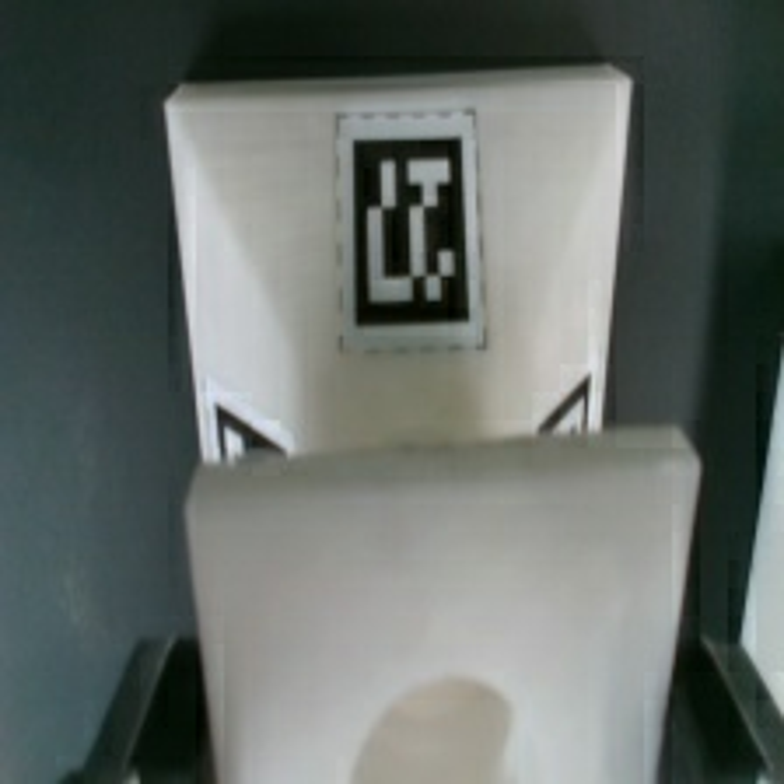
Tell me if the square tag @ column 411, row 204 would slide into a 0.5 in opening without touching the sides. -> no
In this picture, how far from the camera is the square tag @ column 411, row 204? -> It's roughly 4.2 in from the lens.
